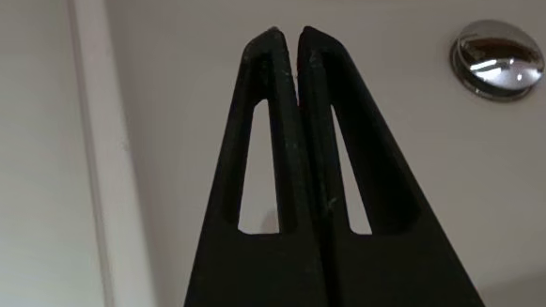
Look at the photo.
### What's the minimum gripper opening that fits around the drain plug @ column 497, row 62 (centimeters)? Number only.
6.6

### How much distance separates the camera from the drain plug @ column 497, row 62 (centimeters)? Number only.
45.5

